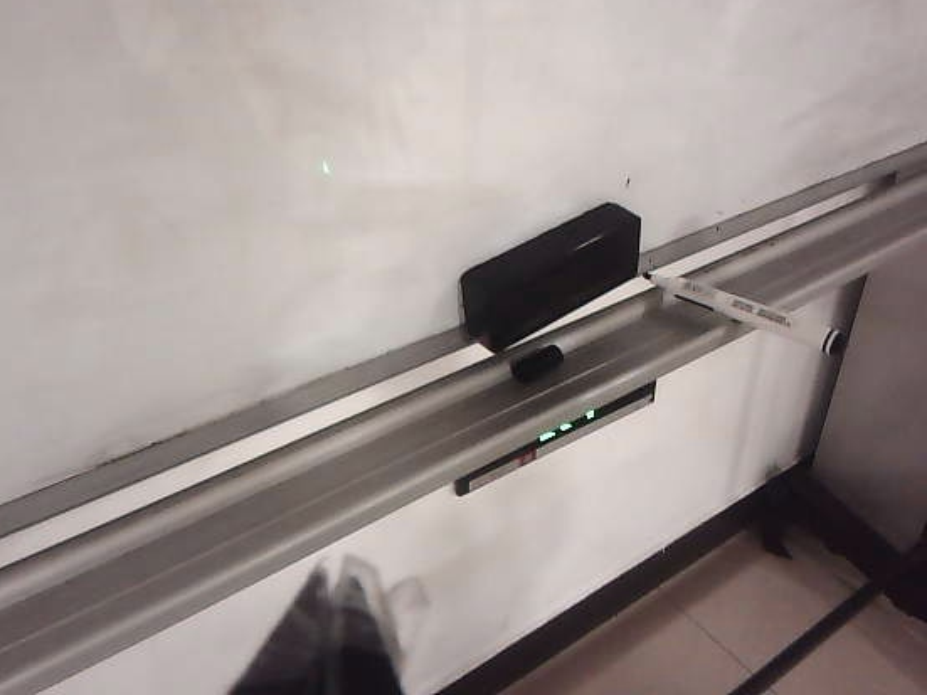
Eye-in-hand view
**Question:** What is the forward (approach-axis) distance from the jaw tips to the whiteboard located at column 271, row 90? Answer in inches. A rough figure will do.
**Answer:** 11 inches.

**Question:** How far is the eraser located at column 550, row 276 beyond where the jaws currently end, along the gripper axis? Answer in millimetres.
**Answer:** 363 millimetres.

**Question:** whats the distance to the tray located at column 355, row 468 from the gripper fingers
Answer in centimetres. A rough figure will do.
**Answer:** 35 centimetres.

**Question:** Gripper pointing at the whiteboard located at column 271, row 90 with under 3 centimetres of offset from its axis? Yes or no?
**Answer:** No.

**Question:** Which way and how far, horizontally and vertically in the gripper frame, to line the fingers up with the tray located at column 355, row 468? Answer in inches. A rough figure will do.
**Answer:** Left 1 inch, down 9 inches.

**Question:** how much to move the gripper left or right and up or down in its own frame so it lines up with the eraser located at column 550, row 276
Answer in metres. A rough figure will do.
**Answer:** Right 0.10 metres, down 0.14 metres.

